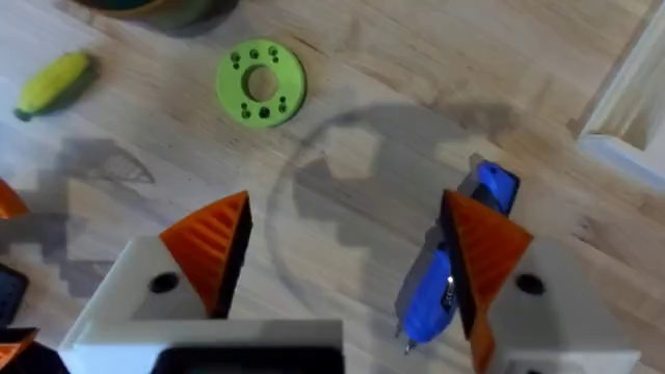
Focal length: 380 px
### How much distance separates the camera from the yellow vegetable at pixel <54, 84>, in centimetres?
Approximately 37.5 centimetres

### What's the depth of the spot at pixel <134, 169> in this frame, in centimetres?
Approximately 41.5 centimetres

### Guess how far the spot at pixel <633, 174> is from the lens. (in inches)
Approximately 16.1 inches

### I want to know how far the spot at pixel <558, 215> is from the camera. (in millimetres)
Approximately 419 millimetres

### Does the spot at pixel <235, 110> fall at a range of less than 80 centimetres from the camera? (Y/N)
Y

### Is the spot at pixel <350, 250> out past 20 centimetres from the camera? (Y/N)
Y

